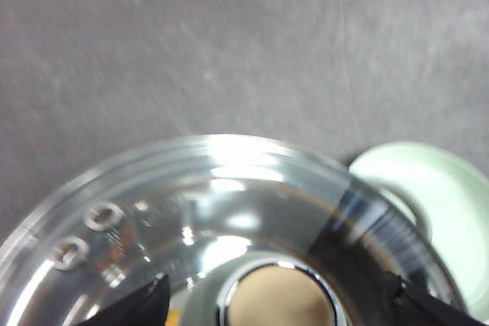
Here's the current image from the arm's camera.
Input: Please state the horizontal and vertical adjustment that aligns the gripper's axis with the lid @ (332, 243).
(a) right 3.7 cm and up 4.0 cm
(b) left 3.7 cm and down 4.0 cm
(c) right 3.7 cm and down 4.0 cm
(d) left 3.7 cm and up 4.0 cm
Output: c
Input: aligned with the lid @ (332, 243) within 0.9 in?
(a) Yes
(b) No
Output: b
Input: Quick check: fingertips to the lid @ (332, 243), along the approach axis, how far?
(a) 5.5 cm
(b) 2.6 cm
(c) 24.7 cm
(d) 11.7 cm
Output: d
